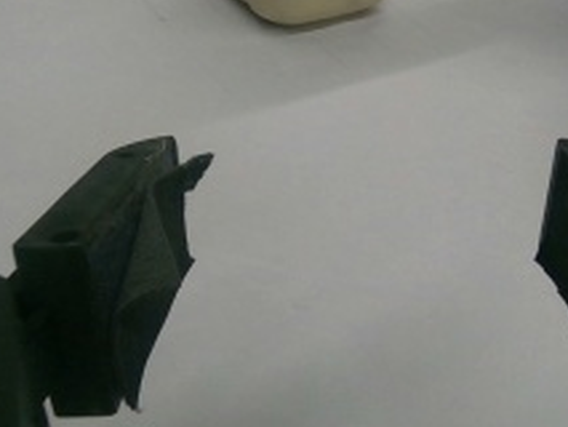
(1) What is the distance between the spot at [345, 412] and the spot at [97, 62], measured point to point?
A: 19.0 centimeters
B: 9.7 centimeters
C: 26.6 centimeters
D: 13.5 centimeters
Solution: A: 19.0 centimeters
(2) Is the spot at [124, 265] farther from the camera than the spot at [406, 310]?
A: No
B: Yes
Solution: A: No
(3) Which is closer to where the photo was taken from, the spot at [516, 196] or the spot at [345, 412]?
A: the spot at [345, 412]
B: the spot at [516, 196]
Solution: A: the spot at [345, 412]
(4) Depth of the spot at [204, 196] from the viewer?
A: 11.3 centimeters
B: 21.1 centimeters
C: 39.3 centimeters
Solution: B: 21.1 centimeters
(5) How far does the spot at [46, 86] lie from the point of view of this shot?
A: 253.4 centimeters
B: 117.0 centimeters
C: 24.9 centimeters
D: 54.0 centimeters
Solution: C: 24.9 centimeters
